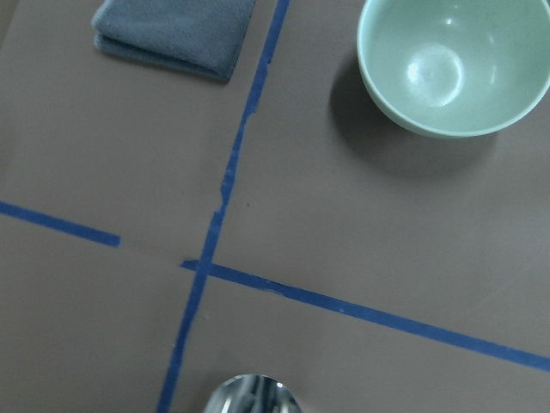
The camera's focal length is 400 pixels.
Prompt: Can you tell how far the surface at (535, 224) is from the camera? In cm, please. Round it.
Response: 31

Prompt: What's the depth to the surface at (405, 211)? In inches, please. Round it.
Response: 12

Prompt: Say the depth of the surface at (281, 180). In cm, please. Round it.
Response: 32

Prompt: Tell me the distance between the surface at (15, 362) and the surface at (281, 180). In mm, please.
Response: 262

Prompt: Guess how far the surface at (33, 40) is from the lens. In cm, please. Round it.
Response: 35

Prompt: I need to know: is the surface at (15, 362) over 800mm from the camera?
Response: Nope.

